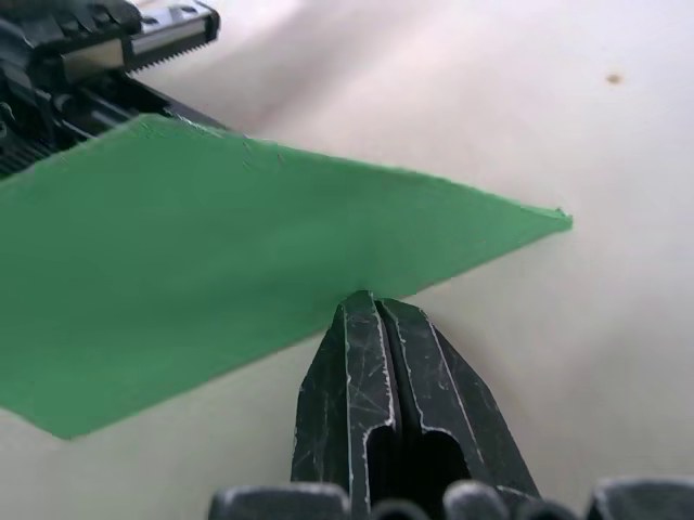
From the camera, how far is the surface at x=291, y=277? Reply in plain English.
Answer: Relative to the camera, the surface at x=291, y=277 sits at a depth of 9.2 centimeters.
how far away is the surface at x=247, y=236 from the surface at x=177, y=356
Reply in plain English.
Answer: The surface at x=177, y=356 and the surface at x=247, y=236 are 3.8 centimeters apart.
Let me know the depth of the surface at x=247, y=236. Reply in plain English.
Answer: Relative to the camera, the surface at x=247, y=236 sits at a depth of 8.1 centimeters.
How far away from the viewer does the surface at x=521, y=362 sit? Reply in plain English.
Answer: The z-distance from the camera to the surface at x=521, y=362 is 10.0 centimeters.
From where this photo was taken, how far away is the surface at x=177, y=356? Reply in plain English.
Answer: Along the camera's viewing axis, the surface at x=177, y=356 is 9.8 centimeters out.
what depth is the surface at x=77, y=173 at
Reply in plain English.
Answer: The camera is separated from the surface at x=77, y=173 by 6.4 centimeters.
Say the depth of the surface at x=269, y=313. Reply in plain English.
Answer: Relative to the camera, the surface at x=269, y=313 sits at a depth of 9.7 centimeters.
